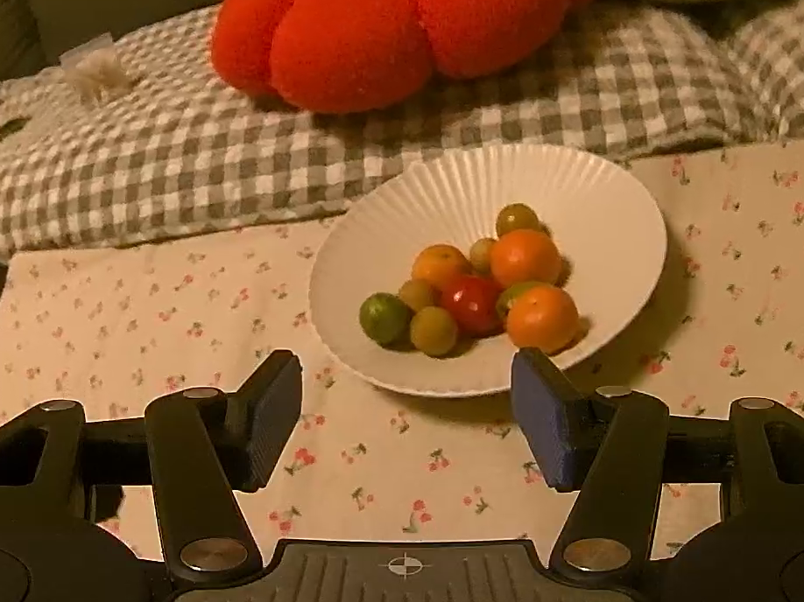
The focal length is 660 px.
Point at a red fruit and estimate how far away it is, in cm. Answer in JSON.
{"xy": [472, 298], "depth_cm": 35.6}
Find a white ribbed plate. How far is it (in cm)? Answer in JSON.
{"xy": [603, 220], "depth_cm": 38.6}
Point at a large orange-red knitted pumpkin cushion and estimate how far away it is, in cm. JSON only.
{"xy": [350, 22], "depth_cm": 46.7}
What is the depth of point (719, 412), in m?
0.28
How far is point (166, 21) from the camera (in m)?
0.96
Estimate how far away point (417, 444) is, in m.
0.32
